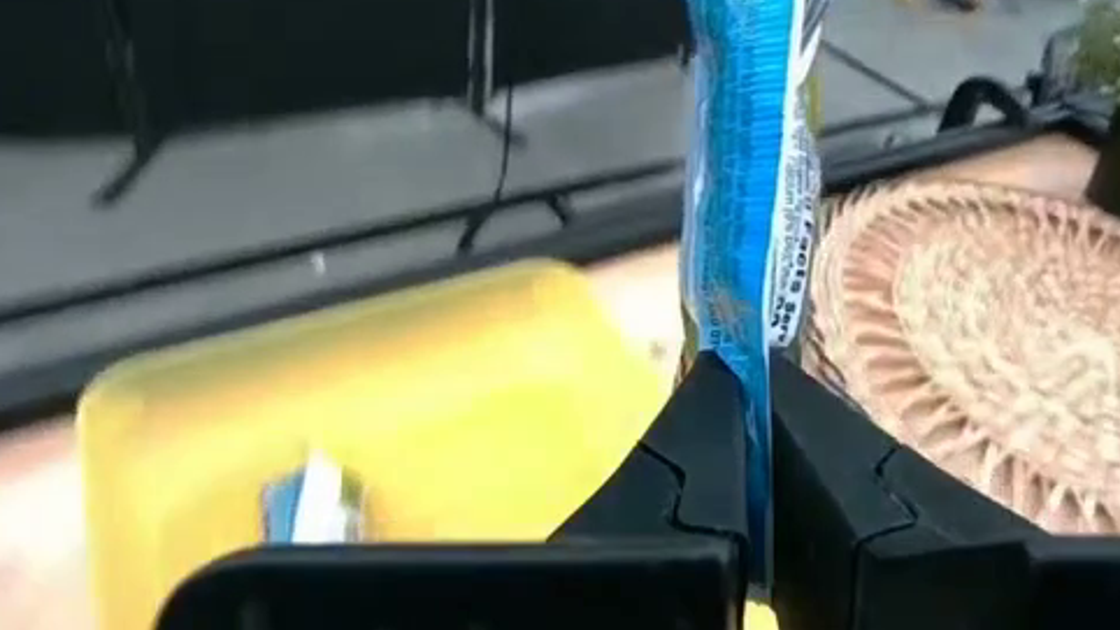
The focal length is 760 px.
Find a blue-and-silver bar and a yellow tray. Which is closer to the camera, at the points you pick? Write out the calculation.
Blue-and-silver bar: pixel (733, 370), depth ≈ 9.7 cm
Yellow tray: pixel (400, 396), depth ≈ 34.8 cm
Depths: 9.7 < 34.8
Closer: blue-and-silver bar
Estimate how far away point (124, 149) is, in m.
1.869
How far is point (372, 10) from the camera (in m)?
1.972
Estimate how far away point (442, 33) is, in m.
2.106
